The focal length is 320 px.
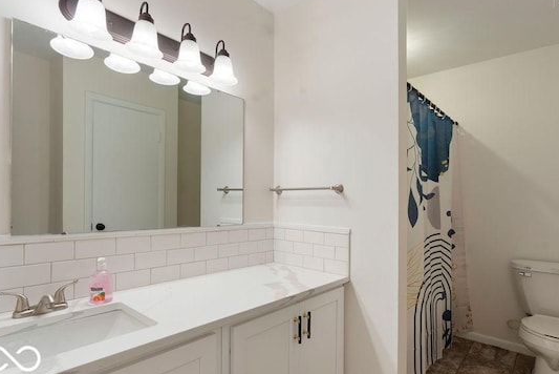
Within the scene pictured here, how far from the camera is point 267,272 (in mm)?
1777

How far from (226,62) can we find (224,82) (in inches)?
4.0

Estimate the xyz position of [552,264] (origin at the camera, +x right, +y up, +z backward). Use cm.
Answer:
(196, -55, -223)

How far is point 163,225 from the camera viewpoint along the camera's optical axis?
155cm

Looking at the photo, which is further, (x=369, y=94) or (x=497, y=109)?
(x=497, y=109)

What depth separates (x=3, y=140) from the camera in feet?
3.70

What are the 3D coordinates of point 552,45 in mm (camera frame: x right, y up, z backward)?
(2108, 1090, -2362)

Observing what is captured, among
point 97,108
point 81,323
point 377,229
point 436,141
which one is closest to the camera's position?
point 81,323

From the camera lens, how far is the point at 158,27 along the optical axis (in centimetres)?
153

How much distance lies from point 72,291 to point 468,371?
249 cm

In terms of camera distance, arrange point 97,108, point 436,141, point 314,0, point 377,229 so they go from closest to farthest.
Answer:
point 97,108 → point 377,229 → point 314,0 → point 436,141

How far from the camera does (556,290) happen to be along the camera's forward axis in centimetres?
214

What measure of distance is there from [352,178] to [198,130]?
2.85ft

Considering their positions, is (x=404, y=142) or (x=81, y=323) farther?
(x=404, y=142)

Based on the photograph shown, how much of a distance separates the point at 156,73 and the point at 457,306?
9.46ft

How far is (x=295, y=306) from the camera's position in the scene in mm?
1403

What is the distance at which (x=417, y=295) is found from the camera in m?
1.96

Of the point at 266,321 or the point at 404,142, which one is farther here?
the point at 404,142

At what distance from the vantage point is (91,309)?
1158 millimetres

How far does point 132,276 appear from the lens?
4.67 ft

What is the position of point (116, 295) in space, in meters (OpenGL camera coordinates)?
(-0.66, -0.44, -1.33)

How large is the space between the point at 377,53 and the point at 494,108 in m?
1.63

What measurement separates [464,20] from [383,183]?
1.43 m
